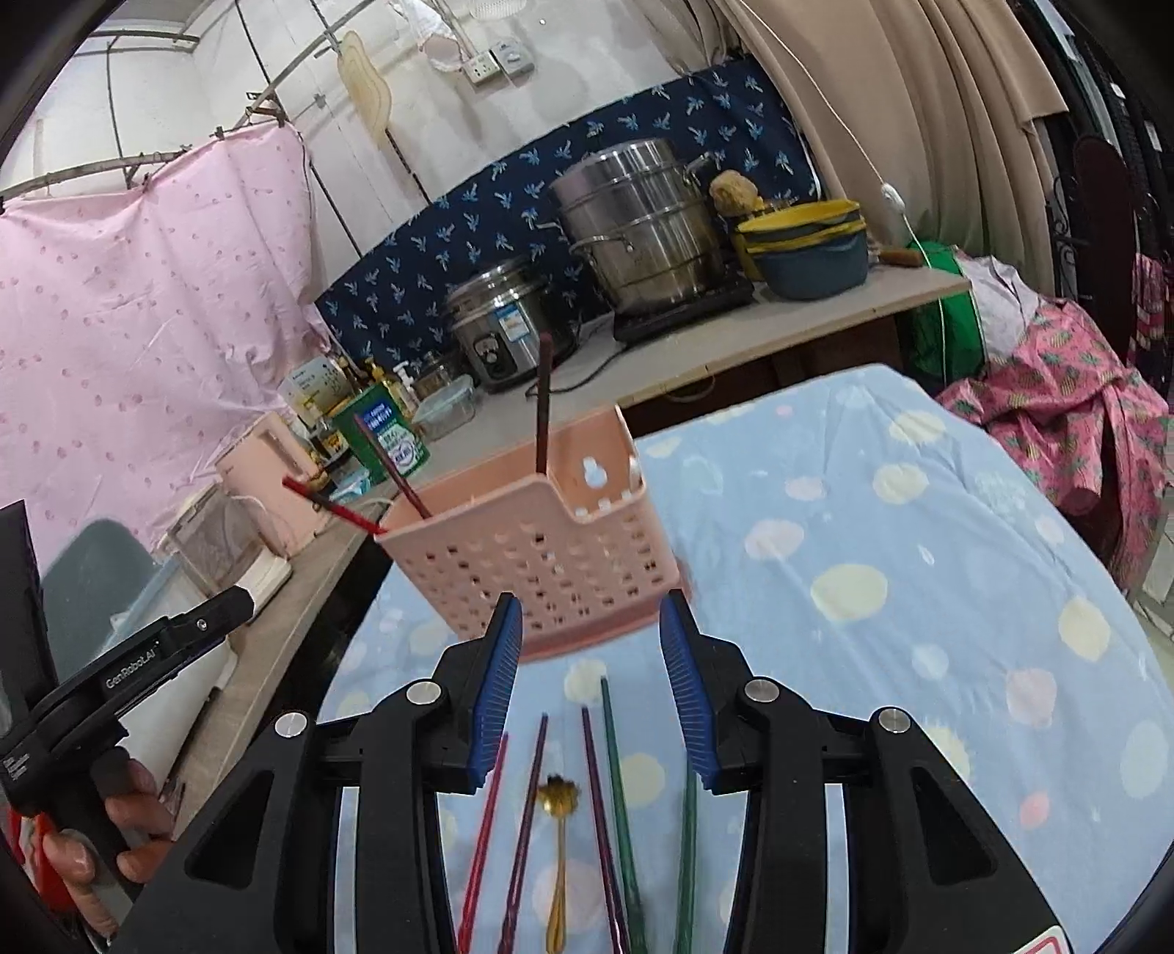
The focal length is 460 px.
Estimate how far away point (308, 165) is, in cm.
95.5
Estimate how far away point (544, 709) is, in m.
0.296
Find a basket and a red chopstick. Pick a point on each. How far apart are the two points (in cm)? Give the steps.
Basket: pixel (572, 538), depth ≈ 28.5 cm
Red chopstick: pixel (299, 488), depth ≈ 25.7 cm
Offset across the image ≈ 18.3 cm
Depth offset = 28.5 - 25.7 = 2.8 cm
Total distance = √(offset across the image² + depth offset²) = √(18.3² + 2.8²) = 18.5 cm
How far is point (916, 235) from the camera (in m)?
0.804
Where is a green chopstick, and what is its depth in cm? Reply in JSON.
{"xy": [687, 879], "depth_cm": 16.4}
